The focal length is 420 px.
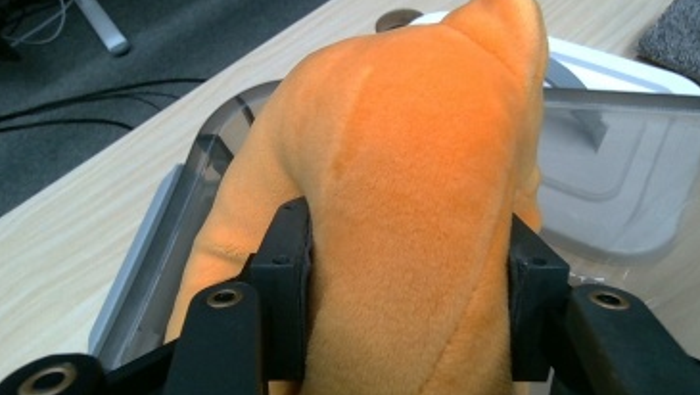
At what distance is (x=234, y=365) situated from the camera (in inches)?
2.24

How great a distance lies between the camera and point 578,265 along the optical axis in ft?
0.836

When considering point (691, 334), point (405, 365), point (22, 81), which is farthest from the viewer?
point (22, 81)

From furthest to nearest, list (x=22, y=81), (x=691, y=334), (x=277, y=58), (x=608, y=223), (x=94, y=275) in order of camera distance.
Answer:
(x=22, y=81), (x=277, y=58), (x=94, y=275), (x=608, y=223), (x=691, y=334)

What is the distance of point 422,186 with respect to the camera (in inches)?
3.11

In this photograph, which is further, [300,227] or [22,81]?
[22,81]

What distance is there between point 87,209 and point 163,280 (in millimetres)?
225

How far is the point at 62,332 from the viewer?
27.5 centimetres

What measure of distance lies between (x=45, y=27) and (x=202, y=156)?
1957 millimetres

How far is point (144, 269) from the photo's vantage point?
15.0 centimetres

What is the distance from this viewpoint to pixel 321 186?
8.5 centimetres

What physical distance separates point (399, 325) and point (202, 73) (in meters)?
1.465

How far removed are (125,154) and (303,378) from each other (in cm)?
33.7

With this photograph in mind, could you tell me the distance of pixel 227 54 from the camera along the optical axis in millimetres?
1420

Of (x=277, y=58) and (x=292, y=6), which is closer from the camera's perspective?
(x=277, y=58)

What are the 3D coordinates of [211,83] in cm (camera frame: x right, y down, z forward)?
(-12.6, -10.5, 38.6)

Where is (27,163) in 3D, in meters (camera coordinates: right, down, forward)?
(-0.976, -0.101, 1.267)

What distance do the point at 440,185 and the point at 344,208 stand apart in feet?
0.062

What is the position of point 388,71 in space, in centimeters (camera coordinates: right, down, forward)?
(0.8, -2.7, 8.9)

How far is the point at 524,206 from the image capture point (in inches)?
4.24

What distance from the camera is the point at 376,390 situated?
0.072m

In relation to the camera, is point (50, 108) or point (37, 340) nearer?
point (37, 340)

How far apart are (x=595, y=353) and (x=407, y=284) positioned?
31 millimetres
